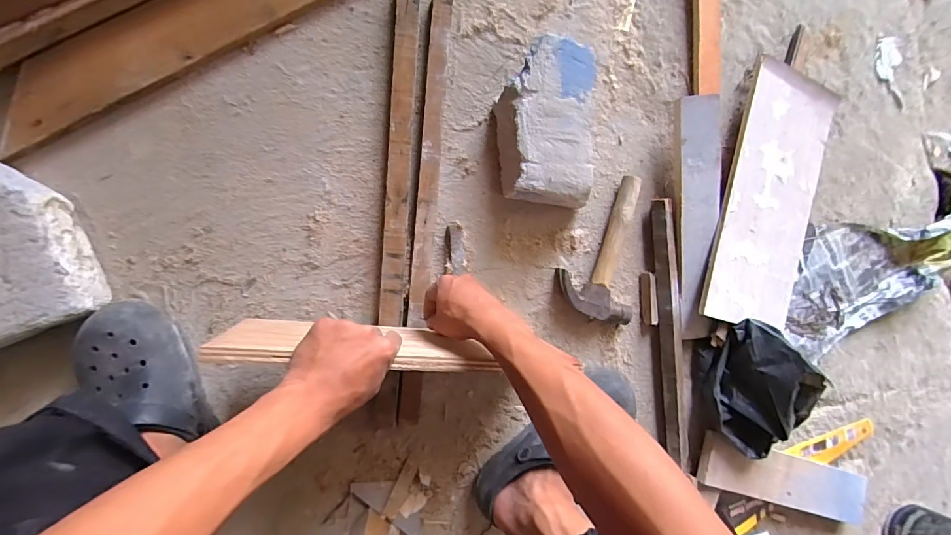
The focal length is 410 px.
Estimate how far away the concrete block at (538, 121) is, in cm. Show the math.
Opposite edges: (547, 33), (543, 204)
True size across the view ≈ 23.5 cm
Apparent size = √((547 − 543)² + (204 − 33)²) = 171 px
Depth = focal length × true size ÷ apparent size = 410 × 23.5 ÷ 171 = 56.3 cm
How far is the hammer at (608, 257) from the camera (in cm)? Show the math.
Opposite edges: (625, 175), (617, 325)
True size across the view ≈ 22.1 cm
Apparent size = √((625 − 617)² + (325 − 175)²) = 150 px
Depth = focal length × true size ÷ apparent size = 410 × 22.1 ÷ 150 = 60.4 cm
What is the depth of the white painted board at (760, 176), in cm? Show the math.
Opposite edges: (798, 71), (737, 323)
True size across the view ≈ 40.1 cm
Apparent size = √((798 − 737)² + (323 − 71)²) = 259 px
Depth = focal length × true size ÷ apparent size = 410 × 40.1 ÷ 259 = 63.5 cm
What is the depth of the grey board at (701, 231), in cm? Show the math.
Opposite edges: (698, 95), (698, 339)
True size across the view ≈ 35.8 cm
Apparent size = 339 − 95 = 244 px
Depth = focal length × true size ÷ apparent size = 410 × 35.8 ÷ 244 = 60.2 cm
